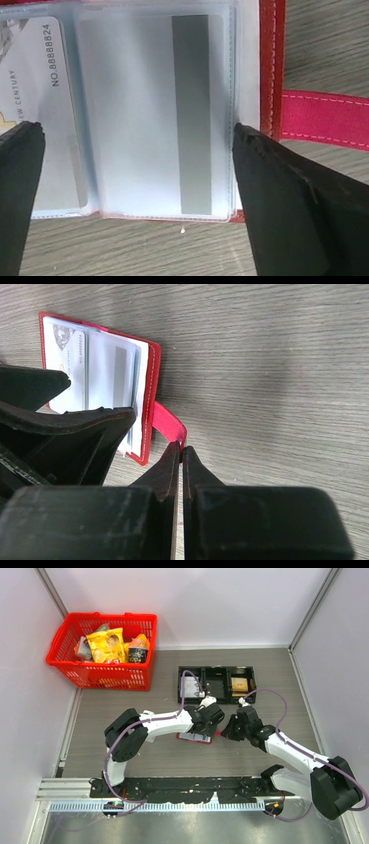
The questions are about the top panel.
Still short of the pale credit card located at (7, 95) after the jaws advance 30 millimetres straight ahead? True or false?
false
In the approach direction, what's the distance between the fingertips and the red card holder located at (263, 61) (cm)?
1.6 centimetres
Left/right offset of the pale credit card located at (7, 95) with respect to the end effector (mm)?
51 millimetres left
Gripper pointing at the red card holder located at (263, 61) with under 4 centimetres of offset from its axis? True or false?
false
